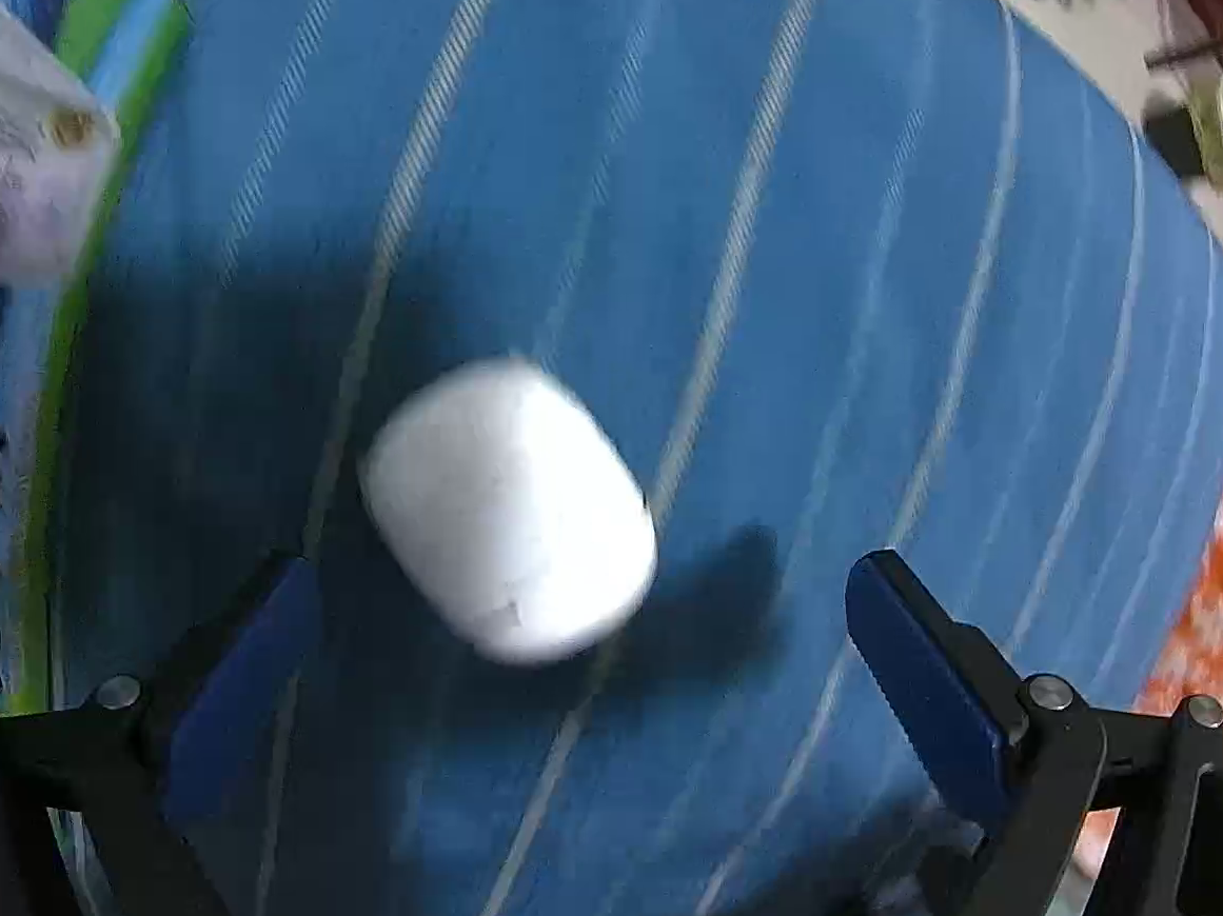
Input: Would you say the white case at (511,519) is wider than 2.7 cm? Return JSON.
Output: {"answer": true}
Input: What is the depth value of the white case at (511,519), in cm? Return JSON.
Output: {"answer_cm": 11.9}
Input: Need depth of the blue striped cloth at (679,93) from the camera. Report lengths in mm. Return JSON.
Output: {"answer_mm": 132}
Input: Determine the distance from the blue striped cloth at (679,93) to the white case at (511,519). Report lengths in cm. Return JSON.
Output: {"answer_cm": 9.7}
